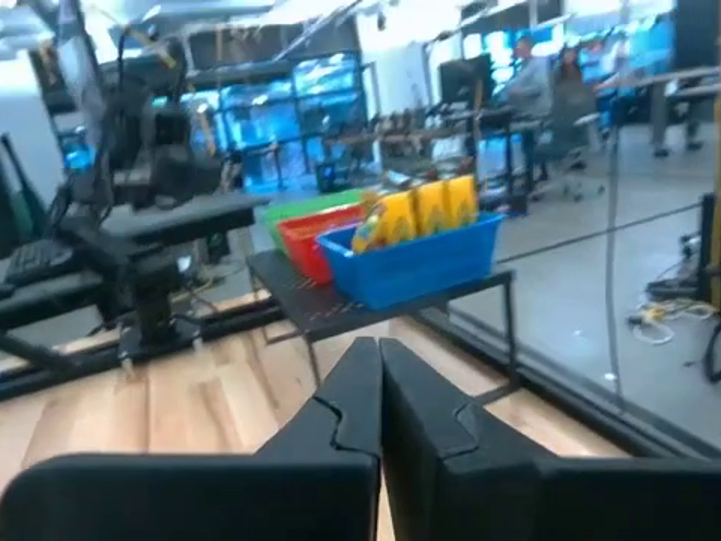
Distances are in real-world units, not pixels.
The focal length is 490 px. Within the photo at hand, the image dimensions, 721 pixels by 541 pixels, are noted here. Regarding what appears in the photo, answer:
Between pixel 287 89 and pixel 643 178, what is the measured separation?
142.96 inches

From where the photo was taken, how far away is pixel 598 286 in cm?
289.6

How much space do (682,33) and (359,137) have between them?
2512 mm

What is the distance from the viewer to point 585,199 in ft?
15.552

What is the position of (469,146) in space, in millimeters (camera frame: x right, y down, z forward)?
(952, -1088, 4328)

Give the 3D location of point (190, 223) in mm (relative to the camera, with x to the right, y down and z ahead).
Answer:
(-396, -110, 1112)

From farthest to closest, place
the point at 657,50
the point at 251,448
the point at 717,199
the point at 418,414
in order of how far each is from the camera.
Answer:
the point at 657,50
the point at 717,199
the point at 251,448
the point at 418,414

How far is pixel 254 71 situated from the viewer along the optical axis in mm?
4438

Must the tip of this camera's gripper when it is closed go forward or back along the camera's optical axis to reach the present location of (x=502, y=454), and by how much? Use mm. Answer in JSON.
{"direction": "back", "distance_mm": 50}

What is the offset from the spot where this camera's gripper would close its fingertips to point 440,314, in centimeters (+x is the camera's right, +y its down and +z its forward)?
(11.0, 4.5, 59.8)

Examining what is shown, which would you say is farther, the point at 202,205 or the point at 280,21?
the point at 280,21

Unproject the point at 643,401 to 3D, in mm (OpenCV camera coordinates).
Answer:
(1043, 485, 1827)

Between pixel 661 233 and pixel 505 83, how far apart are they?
71.92 inches

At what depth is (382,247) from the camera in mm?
422

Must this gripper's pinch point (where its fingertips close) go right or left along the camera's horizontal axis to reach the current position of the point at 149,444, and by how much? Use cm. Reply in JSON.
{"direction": "left", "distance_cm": 23.8}

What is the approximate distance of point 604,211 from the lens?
167.50 inches

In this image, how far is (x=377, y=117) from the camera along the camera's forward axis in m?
4.615

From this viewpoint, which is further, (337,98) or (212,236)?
(337,98)

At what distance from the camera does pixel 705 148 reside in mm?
5239

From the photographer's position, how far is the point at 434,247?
0.428 m

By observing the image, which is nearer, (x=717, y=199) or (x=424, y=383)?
(x=424, y=383)

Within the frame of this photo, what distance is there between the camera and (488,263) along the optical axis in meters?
0.467

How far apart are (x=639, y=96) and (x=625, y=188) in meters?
1.069

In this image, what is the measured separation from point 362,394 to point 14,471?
1.987 feet

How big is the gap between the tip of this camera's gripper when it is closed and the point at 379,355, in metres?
0.016

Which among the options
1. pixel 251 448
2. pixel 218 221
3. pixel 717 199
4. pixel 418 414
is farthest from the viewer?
pixel 717 199

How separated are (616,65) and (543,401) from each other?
4.852m
